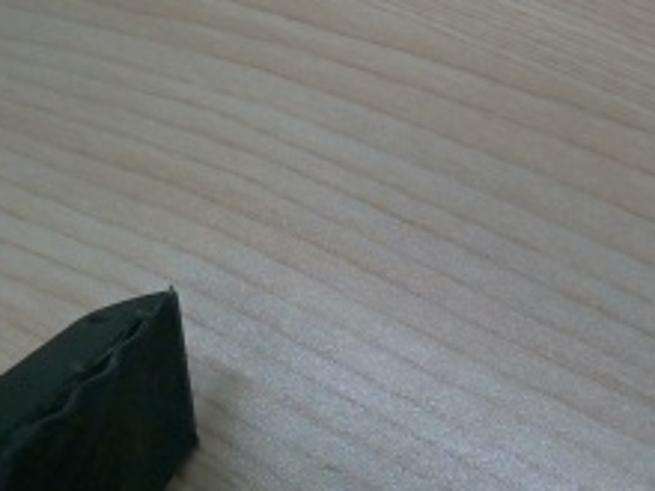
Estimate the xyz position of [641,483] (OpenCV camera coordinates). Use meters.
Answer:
(0.046, 0.035, 0.087)

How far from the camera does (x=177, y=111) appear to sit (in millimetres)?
134

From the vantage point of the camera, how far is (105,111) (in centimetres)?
13.7

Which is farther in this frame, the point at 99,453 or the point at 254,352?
the point at 254,352

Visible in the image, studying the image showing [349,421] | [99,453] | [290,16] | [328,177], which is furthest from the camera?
[290,16]

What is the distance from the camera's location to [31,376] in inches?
2.73

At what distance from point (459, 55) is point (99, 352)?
0.299 feet

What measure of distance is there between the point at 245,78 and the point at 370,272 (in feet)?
0.167

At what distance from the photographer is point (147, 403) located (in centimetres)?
7.9

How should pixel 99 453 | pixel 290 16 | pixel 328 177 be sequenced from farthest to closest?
pixel 290 16 → pixel 328 177 → pixel 99 453

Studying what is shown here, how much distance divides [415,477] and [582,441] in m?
0.026

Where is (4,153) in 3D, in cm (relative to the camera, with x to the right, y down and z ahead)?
(-6.0, -1.7, 13.6)

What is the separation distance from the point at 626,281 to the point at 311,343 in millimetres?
53

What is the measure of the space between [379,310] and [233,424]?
0.094 ft

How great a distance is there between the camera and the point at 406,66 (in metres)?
0.131

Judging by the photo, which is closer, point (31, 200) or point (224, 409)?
point (224, 409)

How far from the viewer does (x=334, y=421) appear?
0.100 metres

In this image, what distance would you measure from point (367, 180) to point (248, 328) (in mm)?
34

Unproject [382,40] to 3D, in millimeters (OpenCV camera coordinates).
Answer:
(12, -42, 136)

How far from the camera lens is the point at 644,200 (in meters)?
0.108

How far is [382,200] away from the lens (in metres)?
0.117

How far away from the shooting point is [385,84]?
13.0 cm

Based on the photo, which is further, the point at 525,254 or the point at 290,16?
the point at 290,16
